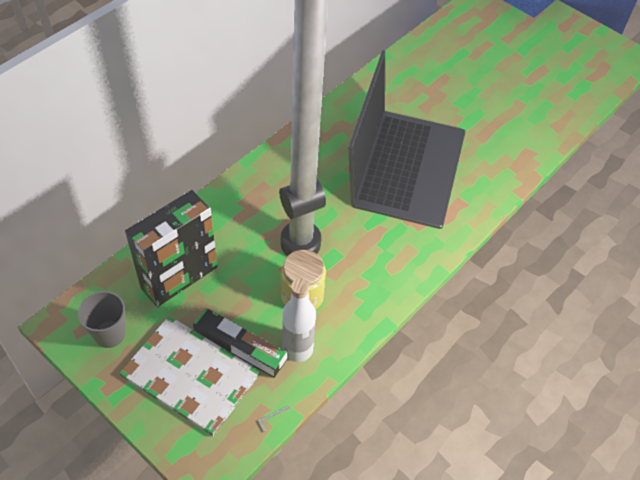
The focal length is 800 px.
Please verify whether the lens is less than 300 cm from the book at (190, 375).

Yes

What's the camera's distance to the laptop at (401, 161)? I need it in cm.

182

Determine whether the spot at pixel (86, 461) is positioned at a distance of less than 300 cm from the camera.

Yes

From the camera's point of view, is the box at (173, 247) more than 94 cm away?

Yes

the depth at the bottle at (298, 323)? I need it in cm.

142

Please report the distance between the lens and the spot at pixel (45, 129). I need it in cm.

155

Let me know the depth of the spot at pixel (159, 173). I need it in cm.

193

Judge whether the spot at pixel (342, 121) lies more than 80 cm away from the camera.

Yes

